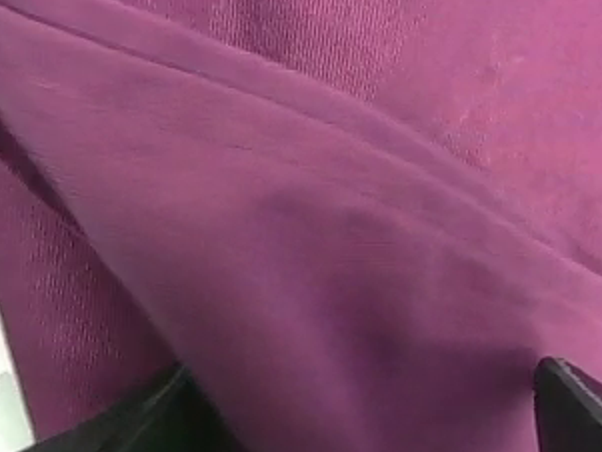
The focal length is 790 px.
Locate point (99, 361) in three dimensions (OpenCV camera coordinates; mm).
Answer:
(-36, 25, 146)

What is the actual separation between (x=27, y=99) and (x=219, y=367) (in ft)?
0.18

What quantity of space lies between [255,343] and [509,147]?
6.8 cm

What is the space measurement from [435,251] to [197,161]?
0.163ft

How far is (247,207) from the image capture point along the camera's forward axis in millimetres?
143

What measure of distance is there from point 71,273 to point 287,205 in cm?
4.0

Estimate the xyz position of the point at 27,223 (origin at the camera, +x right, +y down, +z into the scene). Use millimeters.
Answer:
(-47, 0, 141)

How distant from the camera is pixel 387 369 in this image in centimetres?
15.7

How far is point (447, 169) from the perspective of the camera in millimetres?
158

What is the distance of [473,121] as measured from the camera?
0.532 feet

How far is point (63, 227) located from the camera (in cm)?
14.1

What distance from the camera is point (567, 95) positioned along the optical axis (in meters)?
0.17

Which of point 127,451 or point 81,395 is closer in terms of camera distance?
point 127,451

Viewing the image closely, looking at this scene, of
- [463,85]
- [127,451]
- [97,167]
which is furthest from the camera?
[463,85]

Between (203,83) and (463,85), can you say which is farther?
(463,85)

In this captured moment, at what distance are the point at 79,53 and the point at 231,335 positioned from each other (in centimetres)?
5.4

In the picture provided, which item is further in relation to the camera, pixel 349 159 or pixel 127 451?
pixel 349 159

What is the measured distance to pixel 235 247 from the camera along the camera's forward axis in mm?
141

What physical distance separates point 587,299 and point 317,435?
0.07 metres

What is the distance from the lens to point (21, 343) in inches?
5.70

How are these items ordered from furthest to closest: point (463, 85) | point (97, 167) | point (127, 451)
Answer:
point (463, 85), point (97, 167), point (127, 451)

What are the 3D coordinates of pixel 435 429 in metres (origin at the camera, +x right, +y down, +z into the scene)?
(0.028, 0.043, 0.161)

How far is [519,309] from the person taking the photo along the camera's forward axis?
0.16 m
